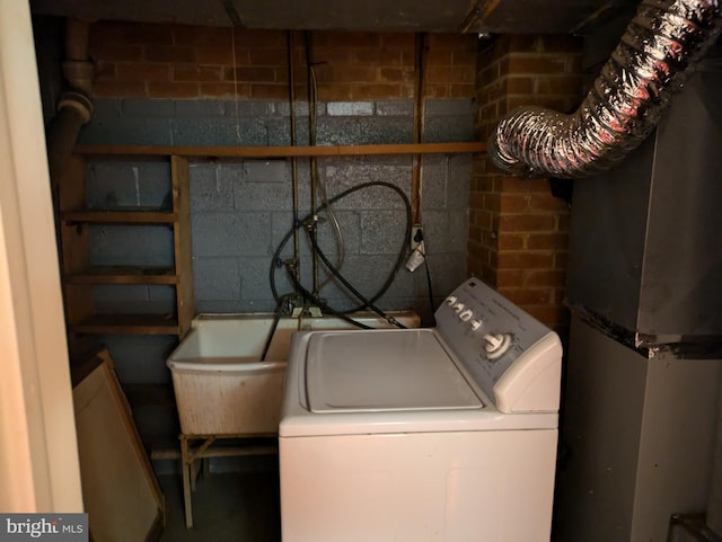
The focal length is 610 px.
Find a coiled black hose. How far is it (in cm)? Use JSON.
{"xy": [337, 272], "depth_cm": 257.6}
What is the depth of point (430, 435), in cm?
154.3
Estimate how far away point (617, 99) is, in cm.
151.0
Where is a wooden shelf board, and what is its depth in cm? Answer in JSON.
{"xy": [289, 151], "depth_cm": 226.1}
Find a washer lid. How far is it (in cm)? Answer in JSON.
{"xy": [385, 372], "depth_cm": 177.8}
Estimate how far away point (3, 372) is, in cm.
90.7
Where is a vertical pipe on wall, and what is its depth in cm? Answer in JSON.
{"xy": [313, 159], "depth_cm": 251.8}
